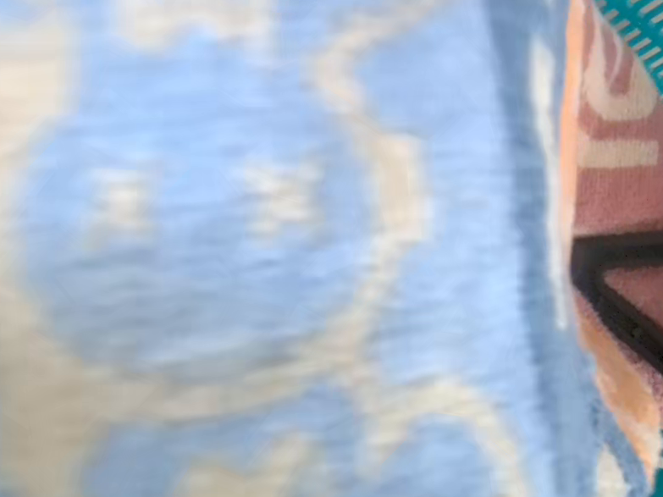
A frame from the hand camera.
distance from camera to the point at (300,35) - 6.2 centimetres.
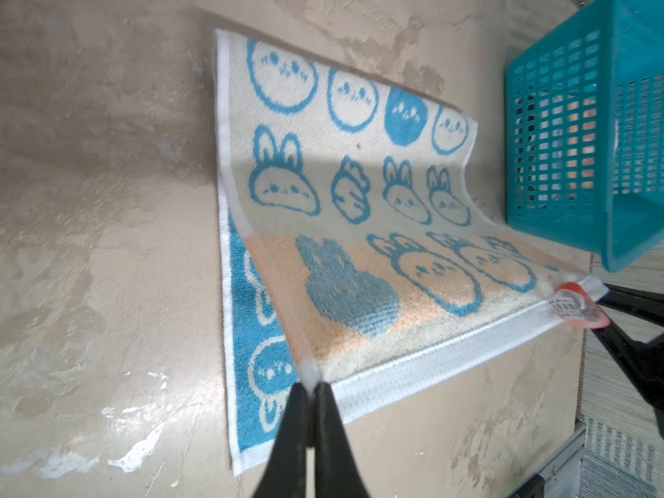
distance from camera to the point at (623,85) - 48.3 centimetres.
